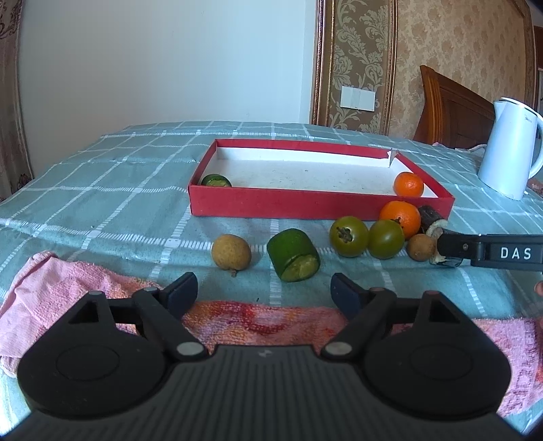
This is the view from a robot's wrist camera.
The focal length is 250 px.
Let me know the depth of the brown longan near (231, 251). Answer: The camera sees the brown longan near (231, 251) at a depth of 6.9 inches.
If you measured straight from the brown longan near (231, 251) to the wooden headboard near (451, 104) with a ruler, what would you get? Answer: The distance separating the brown longan near (231, 251) and the wooden headboard near (451, 104) is roughly 56.1 inches.
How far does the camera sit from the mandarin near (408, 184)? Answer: The distance from the camera to the mandarin near (408, 184) comes out to 11.6 inches.
